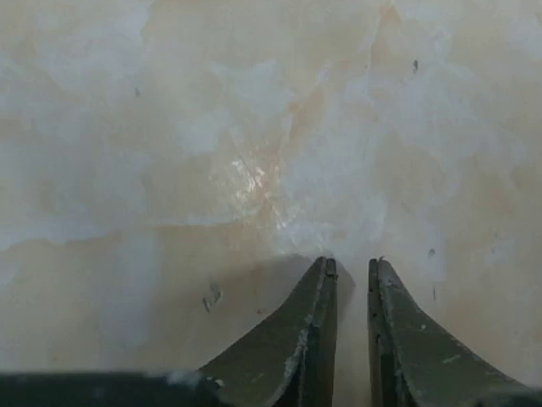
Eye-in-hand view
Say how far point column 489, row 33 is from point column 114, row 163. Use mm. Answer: roughly 120 mm
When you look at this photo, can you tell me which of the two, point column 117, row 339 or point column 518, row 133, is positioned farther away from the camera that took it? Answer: point column 518, row 133
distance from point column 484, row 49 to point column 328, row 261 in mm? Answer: roughly 86 mm
